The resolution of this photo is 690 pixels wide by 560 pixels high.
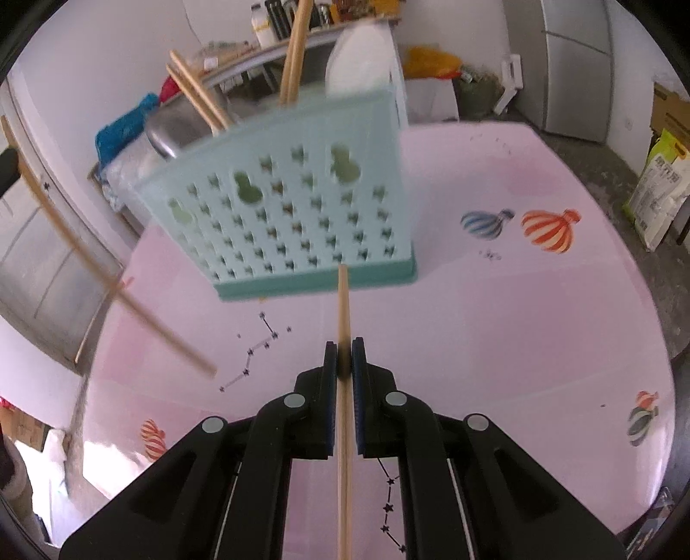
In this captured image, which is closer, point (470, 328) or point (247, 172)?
point (247, 172)

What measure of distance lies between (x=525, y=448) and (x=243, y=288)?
25.1cm

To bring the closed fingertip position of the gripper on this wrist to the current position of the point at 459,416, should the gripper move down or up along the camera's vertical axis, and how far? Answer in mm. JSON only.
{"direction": "down", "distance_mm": 43}

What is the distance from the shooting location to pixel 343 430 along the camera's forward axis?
112 millimetres

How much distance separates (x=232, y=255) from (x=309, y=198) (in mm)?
84

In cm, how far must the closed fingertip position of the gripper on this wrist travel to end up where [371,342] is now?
5.6

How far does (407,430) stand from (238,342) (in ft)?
0.592

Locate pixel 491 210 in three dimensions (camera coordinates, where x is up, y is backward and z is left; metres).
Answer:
(0.075, -0.231, -0.152)

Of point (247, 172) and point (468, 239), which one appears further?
point (468, 239)

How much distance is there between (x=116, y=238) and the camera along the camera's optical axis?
119.1cm

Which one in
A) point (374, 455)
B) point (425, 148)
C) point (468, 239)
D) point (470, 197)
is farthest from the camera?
point (425, 148)

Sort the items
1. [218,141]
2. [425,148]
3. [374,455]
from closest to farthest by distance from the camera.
1. [374,455]
2. [218,141]
3. [425,148]

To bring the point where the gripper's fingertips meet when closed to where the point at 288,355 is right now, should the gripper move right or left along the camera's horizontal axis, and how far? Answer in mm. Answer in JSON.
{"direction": "left", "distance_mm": 41}

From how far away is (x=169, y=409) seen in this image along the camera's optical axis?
180mm

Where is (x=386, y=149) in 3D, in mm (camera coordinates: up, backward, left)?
(68, -120, -22)

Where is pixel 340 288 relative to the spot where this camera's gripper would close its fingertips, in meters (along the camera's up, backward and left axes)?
(0.034, -0.023, 0.002)

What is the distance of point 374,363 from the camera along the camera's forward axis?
0.563ft

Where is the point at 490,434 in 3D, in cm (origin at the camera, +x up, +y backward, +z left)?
(-4.2, -5.6, -4.1)

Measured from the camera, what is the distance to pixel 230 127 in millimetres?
112

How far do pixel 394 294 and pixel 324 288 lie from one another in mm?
57

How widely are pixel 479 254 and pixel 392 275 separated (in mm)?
80

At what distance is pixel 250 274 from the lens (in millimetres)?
211

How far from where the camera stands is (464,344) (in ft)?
0.531

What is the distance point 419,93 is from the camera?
1.289 meters

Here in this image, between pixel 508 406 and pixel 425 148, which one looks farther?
pixel 425 148

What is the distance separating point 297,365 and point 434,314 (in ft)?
0.347

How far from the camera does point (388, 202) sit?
15.0 centimetres
